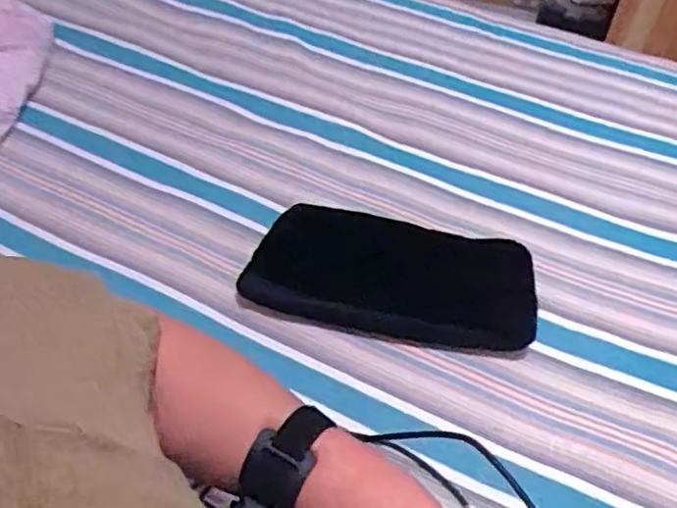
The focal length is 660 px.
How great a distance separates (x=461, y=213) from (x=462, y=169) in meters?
0.096

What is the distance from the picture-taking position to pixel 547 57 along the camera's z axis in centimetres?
104.6

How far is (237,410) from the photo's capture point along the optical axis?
38.4 cm

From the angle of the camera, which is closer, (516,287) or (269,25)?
(516,287)

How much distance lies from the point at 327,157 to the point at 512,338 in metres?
0.370

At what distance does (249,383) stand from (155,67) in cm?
86.7

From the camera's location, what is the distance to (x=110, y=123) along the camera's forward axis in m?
0.997

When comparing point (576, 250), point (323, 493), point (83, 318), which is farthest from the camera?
point (576, 250)

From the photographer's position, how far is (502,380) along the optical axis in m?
0.653

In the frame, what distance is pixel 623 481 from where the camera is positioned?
0.596 m

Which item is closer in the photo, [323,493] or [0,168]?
[323,493]

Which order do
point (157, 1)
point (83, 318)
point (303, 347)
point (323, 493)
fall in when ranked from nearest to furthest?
point (83, 318) → point (323, 493) → point (303, 347) → point (157, 1)

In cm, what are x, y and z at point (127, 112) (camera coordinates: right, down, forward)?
(-32.5, -21.8, 101.7)

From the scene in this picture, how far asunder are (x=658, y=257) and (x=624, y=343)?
132mm

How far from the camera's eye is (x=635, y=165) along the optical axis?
0.838 meters

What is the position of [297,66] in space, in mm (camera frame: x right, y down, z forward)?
(-65, -298, 1050)

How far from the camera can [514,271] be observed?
2.305 feet

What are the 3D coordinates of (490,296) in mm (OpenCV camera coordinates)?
(159, 45, 693)

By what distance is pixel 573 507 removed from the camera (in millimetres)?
578

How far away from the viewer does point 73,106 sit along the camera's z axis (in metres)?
1.050

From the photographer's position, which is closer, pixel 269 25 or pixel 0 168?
pixel 0 168

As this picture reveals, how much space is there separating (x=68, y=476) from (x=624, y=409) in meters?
0.562

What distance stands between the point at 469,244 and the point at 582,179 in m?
0.209
